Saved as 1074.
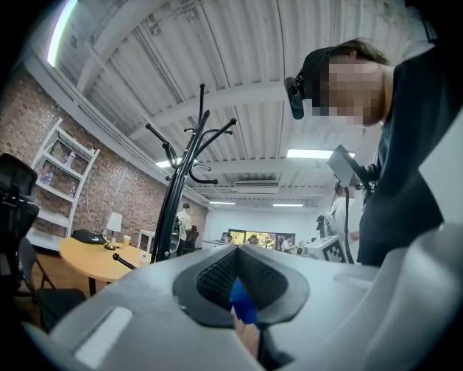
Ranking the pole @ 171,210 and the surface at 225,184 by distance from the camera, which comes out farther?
the surface at 225,184
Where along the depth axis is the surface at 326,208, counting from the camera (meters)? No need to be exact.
about 3.7 meters
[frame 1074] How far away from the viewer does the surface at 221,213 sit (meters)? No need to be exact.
about 5.4 meters
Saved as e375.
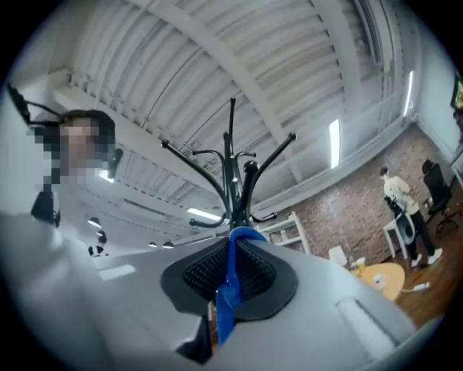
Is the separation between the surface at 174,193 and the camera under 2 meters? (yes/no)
no
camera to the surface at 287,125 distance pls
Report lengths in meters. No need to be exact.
about 1.7 meters
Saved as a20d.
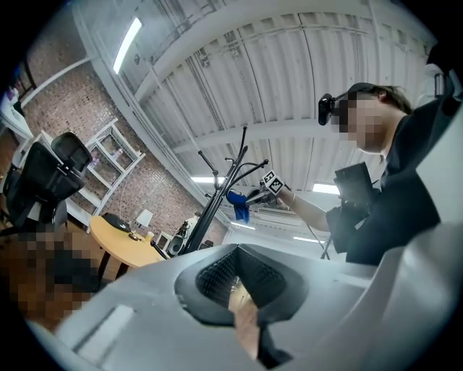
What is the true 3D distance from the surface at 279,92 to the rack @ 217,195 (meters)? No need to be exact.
about 1.6 meters
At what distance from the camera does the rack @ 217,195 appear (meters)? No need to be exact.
about 0.5 meters
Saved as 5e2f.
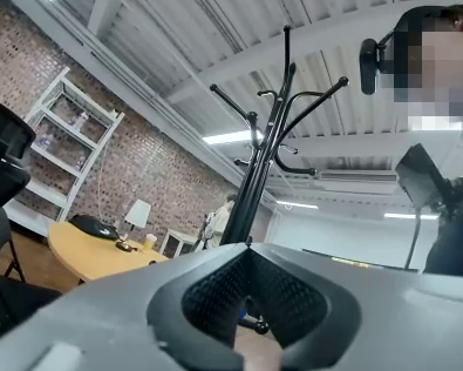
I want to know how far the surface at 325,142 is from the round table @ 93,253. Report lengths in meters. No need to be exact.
about 3.0 meters
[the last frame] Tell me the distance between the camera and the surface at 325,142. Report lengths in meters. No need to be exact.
about 2.5 meters
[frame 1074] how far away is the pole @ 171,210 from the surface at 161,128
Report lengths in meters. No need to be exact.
about 2.6 meters
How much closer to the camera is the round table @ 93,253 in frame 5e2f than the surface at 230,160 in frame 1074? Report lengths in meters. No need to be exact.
2.1 meters
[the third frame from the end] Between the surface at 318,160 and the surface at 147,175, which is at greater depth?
the surface at 318,160
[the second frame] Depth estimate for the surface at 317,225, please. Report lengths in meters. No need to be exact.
about 2.3 meters
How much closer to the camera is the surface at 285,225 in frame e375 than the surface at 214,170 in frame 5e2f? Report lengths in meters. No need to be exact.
1.8 meters
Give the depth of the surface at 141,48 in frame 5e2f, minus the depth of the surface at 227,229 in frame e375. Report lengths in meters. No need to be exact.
-1.8 meters
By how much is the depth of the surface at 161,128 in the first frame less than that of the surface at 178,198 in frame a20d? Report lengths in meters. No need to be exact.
1.4 meters
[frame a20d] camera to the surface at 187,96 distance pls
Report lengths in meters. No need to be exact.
about 1.6 meters
